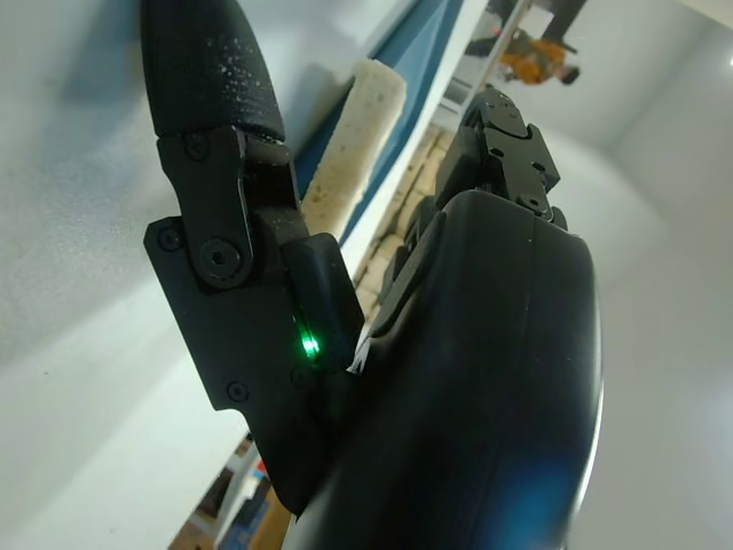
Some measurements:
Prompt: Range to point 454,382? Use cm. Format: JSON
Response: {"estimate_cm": 6.0}

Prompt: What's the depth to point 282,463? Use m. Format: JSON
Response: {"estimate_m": 0.078}

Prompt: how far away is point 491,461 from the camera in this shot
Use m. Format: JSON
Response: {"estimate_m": 0.057}

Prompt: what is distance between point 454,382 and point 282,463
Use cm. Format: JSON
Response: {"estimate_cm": 4.6}

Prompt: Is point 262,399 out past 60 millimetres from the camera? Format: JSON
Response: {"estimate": true}

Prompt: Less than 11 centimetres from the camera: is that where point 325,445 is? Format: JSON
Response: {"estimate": true}

